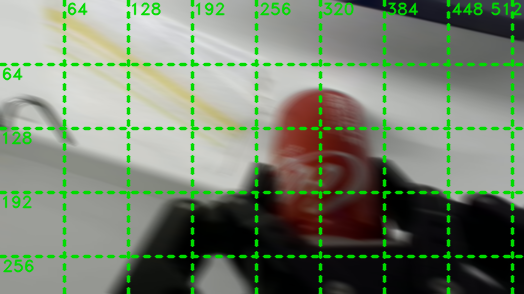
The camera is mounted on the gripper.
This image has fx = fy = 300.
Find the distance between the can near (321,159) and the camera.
Approx. 14.2 cm.
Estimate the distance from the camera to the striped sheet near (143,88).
Approx. 22.8 cm.
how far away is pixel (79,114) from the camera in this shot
Approx. 28.8 cm.
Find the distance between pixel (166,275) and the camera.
Approx. 8.2 cm.
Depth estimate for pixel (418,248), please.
Approx. 8.3 cm.
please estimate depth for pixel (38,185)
Approx. 40.2 cm.
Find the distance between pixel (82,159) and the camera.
Approx. 37.6 cm.
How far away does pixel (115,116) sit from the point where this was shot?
Approx. 27.3 cm.
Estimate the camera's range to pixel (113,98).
Approx. 25.1 cm.
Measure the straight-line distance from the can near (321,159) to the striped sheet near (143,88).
Approx. 15.6 cm.
